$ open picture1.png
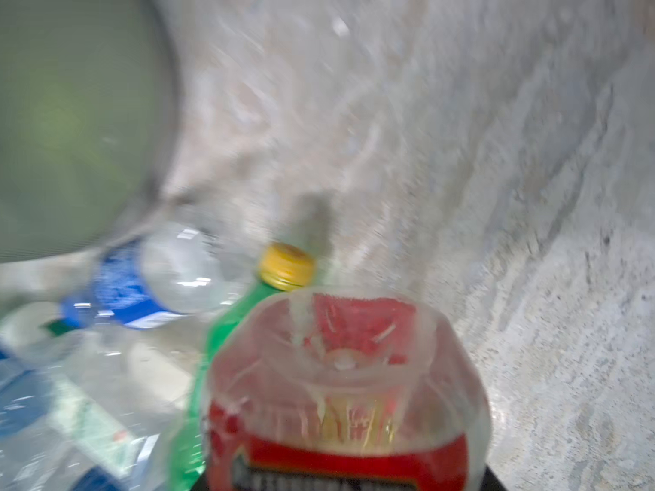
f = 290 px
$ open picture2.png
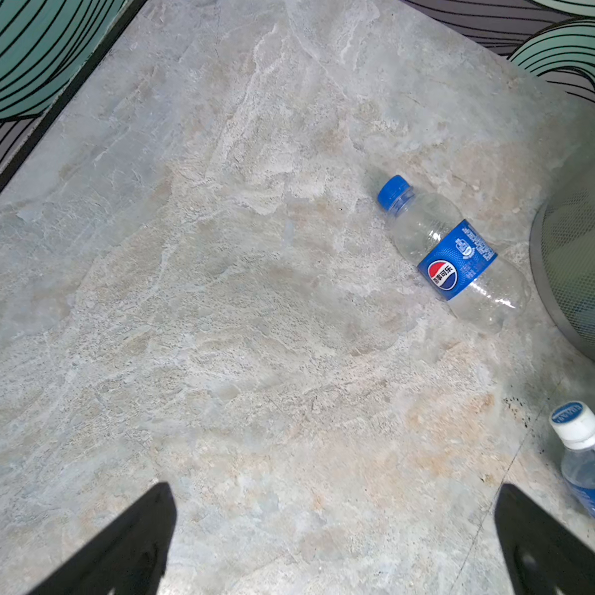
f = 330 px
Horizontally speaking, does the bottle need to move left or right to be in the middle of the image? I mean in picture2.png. left
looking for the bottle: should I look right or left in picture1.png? left
